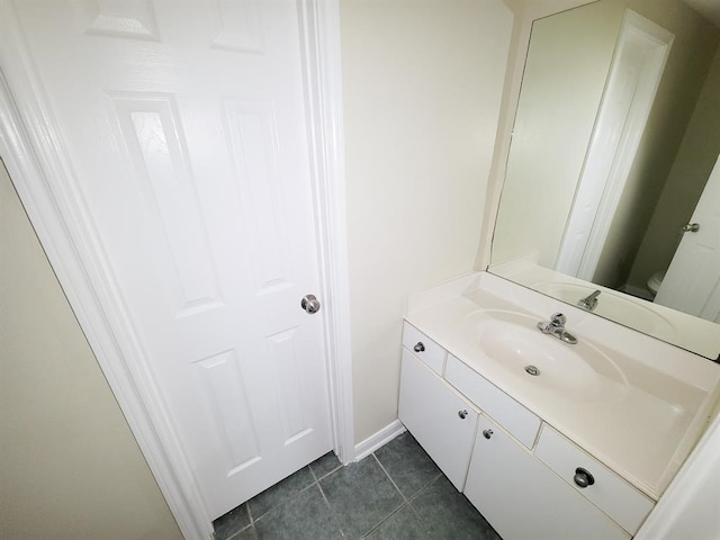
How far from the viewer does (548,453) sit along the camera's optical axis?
0.79m

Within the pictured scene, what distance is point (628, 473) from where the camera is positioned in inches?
25.0

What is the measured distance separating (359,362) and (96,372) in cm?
85

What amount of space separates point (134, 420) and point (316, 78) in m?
1.09

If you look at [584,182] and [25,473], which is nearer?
[25,473]

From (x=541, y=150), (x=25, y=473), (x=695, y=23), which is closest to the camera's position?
(x=25, y=473)

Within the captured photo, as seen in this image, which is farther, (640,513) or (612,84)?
(612,84)

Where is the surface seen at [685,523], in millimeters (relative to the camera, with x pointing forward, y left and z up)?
(375, -441, -343)

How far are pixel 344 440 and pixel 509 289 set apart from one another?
1065mm

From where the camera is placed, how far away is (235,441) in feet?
3.58

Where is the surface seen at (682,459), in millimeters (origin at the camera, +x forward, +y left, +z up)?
(503, -586, -345)

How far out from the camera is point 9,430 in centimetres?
57

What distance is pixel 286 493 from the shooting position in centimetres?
128

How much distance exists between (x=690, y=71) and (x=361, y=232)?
1.06 metres

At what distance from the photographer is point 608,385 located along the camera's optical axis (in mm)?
885

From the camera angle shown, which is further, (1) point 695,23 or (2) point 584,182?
(2) point 584,182

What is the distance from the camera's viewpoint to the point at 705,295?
85cm

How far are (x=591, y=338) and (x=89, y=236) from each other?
63.4 inches

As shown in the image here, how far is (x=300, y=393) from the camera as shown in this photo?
1.19 meters

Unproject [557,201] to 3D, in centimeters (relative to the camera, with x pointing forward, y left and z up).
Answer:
(119, -85, 29)

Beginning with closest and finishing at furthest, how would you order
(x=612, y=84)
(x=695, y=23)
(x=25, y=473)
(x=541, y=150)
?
1. (x=25, y=473)
2. (x=695, y=23)
3. (x=612, y=84)
4. (x=541, y=150)

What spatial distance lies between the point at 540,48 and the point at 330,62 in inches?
34.9

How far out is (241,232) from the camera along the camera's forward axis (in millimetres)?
849
